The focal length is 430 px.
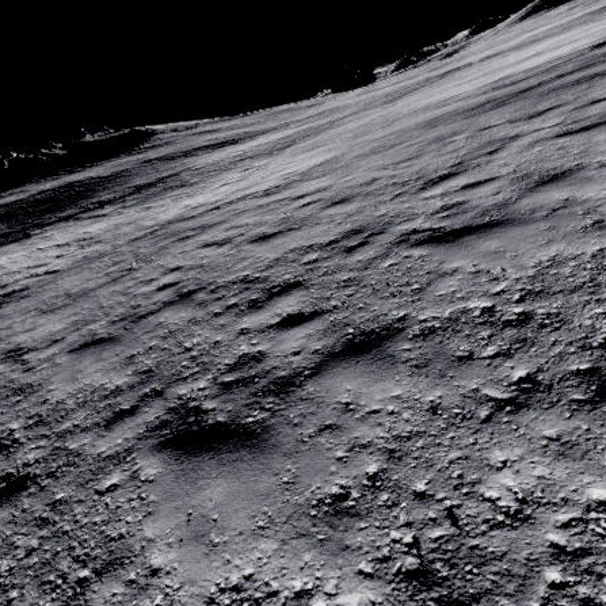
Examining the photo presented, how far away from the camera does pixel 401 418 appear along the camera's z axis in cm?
338

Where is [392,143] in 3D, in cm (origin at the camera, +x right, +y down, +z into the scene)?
(273, -504, 1420)

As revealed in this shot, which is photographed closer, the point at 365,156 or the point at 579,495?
the point at 579,495

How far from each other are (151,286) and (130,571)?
21.7 feet

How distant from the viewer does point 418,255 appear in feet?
18.9

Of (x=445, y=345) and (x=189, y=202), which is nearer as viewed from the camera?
(x=445, y=345)

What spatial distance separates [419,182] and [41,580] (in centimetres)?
834

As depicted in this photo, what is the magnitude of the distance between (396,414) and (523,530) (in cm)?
116

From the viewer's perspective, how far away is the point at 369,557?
252cm

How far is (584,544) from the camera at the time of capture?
7.47 ft

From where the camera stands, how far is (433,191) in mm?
7860

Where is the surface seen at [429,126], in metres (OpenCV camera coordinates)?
(3.92, -5.61, 14.49)

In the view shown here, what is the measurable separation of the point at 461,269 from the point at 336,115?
37196mm

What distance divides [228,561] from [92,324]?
641 centimetres

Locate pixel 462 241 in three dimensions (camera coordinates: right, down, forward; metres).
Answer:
(1.95, -0.75, 5.68)

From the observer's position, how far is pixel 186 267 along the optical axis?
9150 millimetres

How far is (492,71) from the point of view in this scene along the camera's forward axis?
23.9 m

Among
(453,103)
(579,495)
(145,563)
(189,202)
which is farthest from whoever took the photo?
(189,202)

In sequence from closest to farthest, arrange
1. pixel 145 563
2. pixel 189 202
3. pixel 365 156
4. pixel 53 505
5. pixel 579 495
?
pixel 579 495, pixel 145 563, pixel 53 505, pixel 365 156, pixel 189 202

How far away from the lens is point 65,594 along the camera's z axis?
2.89 metres

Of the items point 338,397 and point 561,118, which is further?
point 561,118

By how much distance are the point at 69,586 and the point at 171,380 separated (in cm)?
237

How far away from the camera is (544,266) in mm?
4580
